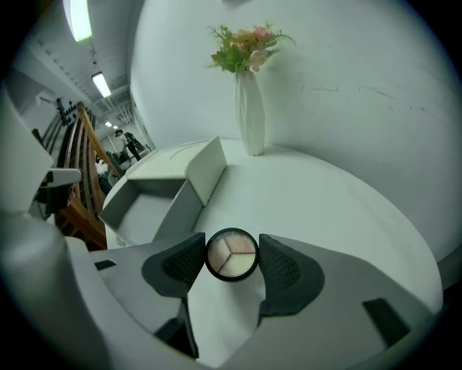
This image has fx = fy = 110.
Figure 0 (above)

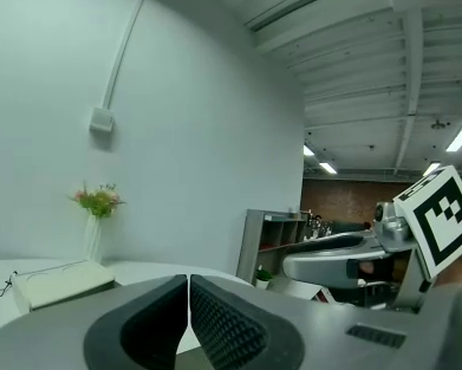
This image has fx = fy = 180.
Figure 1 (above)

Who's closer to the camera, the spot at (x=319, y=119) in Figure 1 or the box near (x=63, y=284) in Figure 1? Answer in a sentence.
Measured from the camera, the closer of the spot at (x=319, y=119) in Figure 1 and the box near (x=63, y=284) in Figure 1 is the box near (x=63, y=284) in Figure 1.
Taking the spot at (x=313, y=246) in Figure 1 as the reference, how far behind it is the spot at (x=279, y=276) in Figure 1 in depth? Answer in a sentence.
The spot at (x=279, y=276) in Figure 1 sits deeper in the scene than the spot at (x=313, y=246) in Figure 1, by 139.0 cm.
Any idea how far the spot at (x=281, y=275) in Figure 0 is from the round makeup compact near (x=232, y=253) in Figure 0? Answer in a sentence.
A string stretched from the spot at (x=281, y=275) in Figure 0 to the round makeup compact near (x=232, y=253) in Figure 0 would measure 4.3 cm.
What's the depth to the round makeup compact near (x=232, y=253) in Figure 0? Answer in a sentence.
The round makeup compact near (x=232, y=253) in Figure 0 lies at roughly 8.3 cm from the camera.
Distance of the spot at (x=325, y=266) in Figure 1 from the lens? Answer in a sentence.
The distance from the camera to the spot at (x=325, y=266) in Figure 1 is 16.4 cm.
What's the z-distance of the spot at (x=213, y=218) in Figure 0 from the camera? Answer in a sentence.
The depth of the spot at (x=213, y=218) in Figure 0 is 18.5 cm.
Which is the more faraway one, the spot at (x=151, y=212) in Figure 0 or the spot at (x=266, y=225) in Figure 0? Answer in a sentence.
Ranking the spot at (x=151, y=212) in Figure 0 and the spot at (x=266, y=225) in Figure 0 by depth, the farther comes out as the spot at (x=151, y=212) in Figure 0.
